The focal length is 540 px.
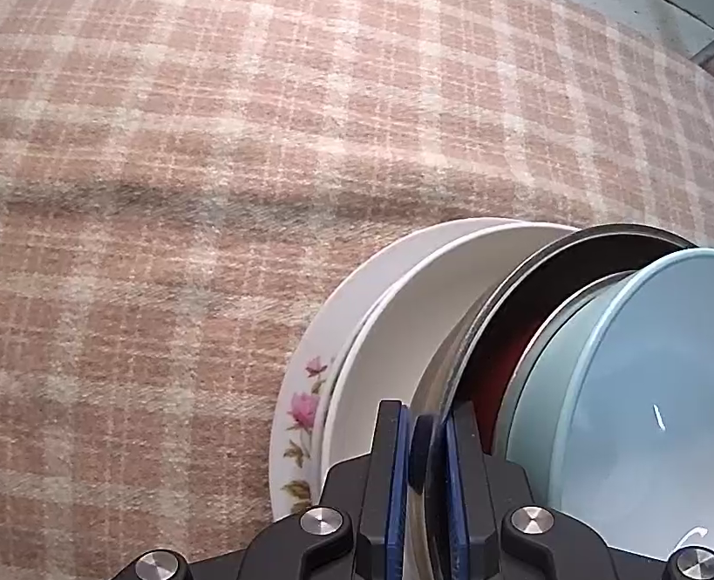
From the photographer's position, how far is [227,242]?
0.707 ft

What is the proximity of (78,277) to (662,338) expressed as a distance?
0.203 metres

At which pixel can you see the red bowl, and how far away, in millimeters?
(495, 368), 122 millimeters

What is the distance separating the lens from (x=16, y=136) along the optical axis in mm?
197

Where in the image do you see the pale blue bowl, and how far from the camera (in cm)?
(689, 403), 12.7 cm

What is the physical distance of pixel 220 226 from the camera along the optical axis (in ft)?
0.707

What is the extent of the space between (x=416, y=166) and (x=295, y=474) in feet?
0.473

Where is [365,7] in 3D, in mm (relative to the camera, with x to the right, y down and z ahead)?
(1, -157, 270)

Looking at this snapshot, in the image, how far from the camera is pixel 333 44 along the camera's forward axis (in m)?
0.255

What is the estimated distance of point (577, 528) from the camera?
7.3cm

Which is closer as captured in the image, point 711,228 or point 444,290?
point 444,290

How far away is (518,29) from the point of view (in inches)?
11.93

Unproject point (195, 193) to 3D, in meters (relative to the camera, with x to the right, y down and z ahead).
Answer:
(-0.067, -0.039, 0.213)

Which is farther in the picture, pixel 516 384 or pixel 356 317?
pixel 356 317

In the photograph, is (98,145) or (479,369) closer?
(479,369)

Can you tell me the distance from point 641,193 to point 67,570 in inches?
13.79

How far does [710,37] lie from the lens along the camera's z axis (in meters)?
0.451

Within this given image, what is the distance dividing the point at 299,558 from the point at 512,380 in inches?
2.63

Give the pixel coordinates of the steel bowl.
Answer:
(527,256)

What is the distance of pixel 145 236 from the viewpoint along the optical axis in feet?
0.676
